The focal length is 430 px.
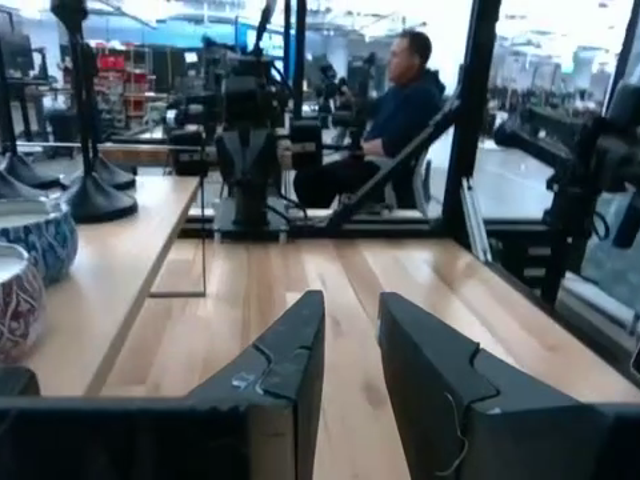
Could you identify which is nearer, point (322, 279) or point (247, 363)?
point (247, 363)

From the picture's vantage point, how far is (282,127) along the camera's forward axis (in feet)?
1.837

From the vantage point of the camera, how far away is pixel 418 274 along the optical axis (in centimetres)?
55.1

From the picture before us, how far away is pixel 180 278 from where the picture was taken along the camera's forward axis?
505 mm

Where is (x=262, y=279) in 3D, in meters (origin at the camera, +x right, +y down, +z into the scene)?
(-0.069, 0.047, 0.512)

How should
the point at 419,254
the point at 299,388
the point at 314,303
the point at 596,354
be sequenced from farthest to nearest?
the point at 419,254 > the point at 596,354 > the point at 314,303 > the point at 299,388

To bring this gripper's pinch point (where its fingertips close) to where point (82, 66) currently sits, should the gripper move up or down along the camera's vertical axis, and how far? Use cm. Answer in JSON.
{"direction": "up", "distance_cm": 17.7}

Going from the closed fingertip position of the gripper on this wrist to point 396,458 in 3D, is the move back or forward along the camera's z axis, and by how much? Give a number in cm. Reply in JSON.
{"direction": "forward", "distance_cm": 18.0}

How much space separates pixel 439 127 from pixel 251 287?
425 mm

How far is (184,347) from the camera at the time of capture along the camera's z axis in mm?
386

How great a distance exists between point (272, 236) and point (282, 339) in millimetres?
568

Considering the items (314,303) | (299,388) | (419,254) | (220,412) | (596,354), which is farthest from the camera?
(419,254)

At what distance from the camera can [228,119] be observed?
0.533 m

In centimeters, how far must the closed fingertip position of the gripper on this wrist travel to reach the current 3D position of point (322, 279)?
41.1

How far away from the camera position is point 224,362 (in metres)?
0.371

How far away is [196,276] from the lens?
51.0cm

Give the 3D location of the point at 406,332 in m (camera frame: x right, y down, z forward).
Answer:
(0.016, 0.018, 0.083)

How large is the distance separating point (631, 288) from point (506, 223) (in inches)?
64.08

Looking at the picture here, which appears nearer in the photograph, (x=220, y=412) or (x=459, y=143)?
(x=220, y=412)

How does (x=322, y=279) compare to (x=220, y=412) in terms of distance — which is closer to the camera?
(x=220, y=412)

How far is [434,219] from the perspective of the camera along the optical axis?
0.718m

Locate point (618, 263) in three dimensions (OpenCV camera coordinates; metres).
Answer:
(1.403, 0.110, 2.015)

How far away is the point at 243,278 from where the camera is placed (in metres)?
0.513

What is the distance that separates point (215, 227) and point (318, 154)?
0.189 m

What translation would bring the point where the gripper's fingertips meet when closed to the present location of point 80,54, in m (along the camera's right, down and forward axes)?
(-0.224, -0.186, 0.273)

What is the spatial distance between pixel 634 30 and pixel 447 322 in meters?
1.965

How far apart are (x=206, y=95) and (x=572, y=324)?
1.650 ft
